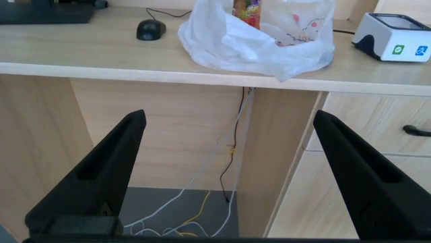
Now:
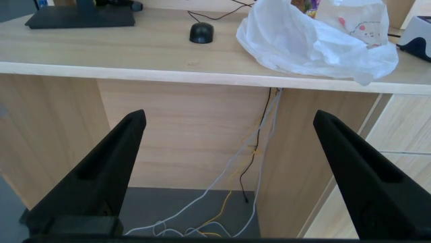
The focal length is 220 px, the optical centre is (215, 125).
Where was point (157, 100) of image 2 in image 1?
[130, 99]
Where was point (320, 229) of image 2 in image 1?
[284, 228]
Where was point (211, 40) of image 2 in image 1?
[158, 37]
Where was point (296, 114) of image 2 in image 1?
[263, 113]
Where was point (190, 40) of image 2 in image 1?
[137, 37]
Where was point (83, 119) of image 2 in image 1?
[53, 118]
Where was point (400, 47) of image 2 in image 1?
[354, 45]
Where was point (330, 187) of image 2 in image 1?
[286, 187]
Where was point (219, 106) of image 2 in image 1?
[194, 105]
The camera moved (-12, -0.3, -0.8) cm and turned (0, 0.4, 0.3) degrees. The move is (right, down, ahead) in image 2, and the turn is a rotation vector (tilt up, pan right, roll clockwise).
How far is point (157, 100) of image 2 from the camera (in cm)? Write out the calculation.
In image 1: (130, 99)
Lens distortion: small
With the camera's turn undone = (130, 99) rotated by (0, -0.4, -0.3) degrees = (128, 99)
Parallax in x = 128 − 157 = -29 px
Pixels from centre = 128 − 215 = -87 px
Depth = (focal length × move right − pixels from centre × move ahead) ÷ parallax = (220 × (-12) − (-87) × (-0.8)) ÷ (-29) = (-2640 − 69.6) ÷ (-29) = -2709.6 ÷ (-29) = 93.4 cm
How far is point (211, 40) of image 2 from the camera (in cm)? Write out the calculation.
In image 1: (158, 37)
Lens distortion: small
With the camera's turn undone = (158, 37) rotated by (0, -0.4, -0.3) degrees = (156, 37)
Parallax in x = 156 − 211 = -55 px
Pixels from centre = 156 − 215 = -59 px
Depth = (focal length × move right − pixels from centre × move ahead) ÷ parallax = (220 × (-12) − (-59) × (-0.8)) ÷ (-55) = (-2640 − 47.2) ÷ (-55) = -2687.2 ÷ (-55) = 48.9 cm
